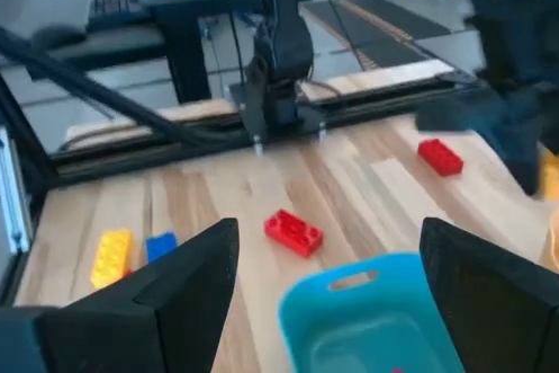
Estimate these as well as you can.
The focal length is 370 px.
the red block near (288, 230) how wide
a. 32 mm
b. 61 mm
a. 32 mm
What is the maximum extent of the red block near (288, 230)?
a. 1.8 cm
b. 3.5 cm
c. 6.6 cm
c. 6.6 cm
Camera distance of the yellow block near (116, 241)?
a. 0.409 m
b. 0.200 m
a. 0.409 m
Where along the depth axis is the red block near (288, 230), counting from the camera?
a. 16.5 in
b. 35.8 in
a. 16.5 in
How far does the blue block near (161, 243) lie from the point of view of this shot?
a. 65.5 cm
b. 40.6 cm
b. 40.6 cm
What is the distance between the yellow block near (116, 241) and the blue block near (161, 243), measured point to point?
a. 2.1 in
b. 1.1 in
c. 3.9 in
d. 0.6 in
a. 2.1 in
